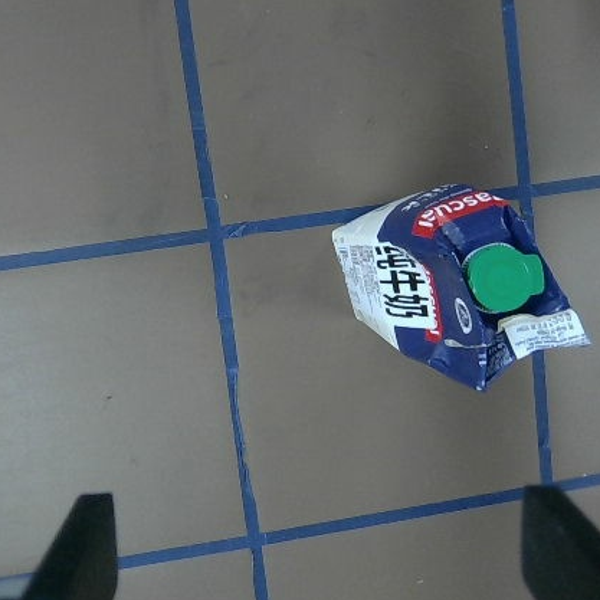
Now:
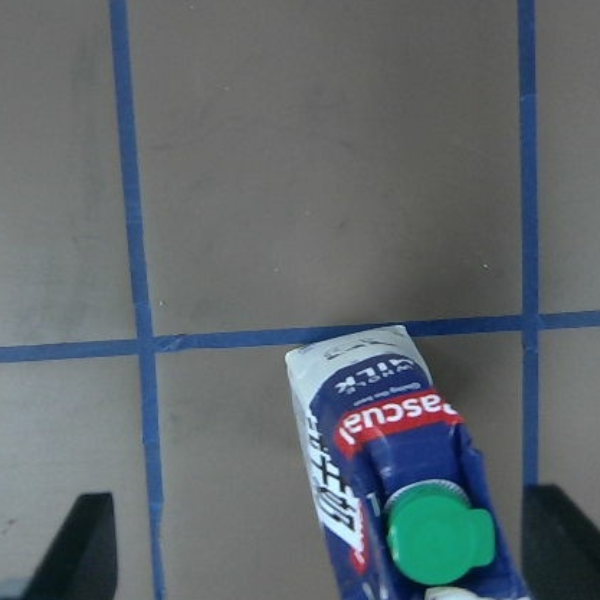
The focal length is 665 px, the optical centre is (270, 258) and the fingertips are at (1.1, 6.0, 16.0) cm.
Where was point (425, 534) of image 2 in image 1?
[495, 274]
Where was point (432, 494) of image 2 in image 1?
[495, 249]
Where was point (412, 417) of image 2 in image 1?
[471, 206]
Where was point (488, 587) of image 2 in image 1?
[543, 310]
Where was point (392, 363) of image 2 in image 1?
[443, 186]
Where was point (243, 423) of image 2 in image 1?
[301, 295]
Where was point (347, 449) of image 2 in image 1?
[427, 232]
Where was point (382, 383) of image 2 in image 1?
[441, 195]
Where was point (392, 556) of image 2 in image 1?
[473, 293]
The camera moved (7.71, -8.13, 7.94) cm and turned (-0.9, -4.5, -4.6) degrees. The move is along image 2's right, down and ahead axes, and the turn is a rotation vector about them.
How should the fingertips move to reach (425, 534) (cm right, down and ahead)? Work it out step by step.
Same point in image 1: (495, 274)
Lens distortion: small
Without the rotation = (495, 274) rotated by (0.9, 4.5, 4.6) degrees = (553, 285)
Disparity in y = 285 - 534 = -249 px
Pixels from centre = 285 - 258 = 27 px
Depth = (focal length * move down - pixels from centre * move ahead) / disparity = (665 * (-8.13) - 27 * 7.94) / (-249) = (-5406.45 - 214.38) / (-249) = -5620.83 / (-249) = 22.6 cm
Right of the camera = (x - centre x) * depth / focal length = (425 - 270) * 22.6 / 665 = 5.3 cm
Down from the camera = (y - centre y) * depth / focal length = (534 - 258) * 22.6 / 665 = 9.4 cm
From the fingertips = (right, down, depth) - fingertips = (5.3, 9.4, 22.6) - (1.1, 6.0, 16.0) = (4.2, 3.4, 6.6) cm
Between the fingers? no
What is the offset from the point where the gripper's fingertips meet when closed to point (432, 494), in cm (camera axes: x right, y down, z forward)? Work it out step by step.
Same point in image 1: (495, 249)
Lens distortion: small
Without the rotation = (495, 249) rotated by (0.9, 4.5, 4.6) degrees = (555, 259)
Disparity in y = 259 - 494 = -235 px
Pixels from centre = 259 - 258 = 1 px
Depth = (focal length * move down - pixels from centre * move ahead) / disparity = (665 * (-8.13) - 1 * 7.94) / (-235) = (-5406.45 - 7.94) / (-235) = -5414.39 / (-235) = 23.0 cm
Right of the camera = (x - centre x) * depth / focal length = (432 - 270) * 23.0 / 665 = 5.6 cm
Down from the camera = (y - centre y) * depth / focal length = (494 - 258) * 23.0 / 665 = 8.2 cm
From the fingertips = (right, down, depth) - fingertips = (5.6, 8.2, 23.0) - (1.1, 6.0, 16.0) = (4.5, 2.2, 7.0) cm
Between the fingers? no
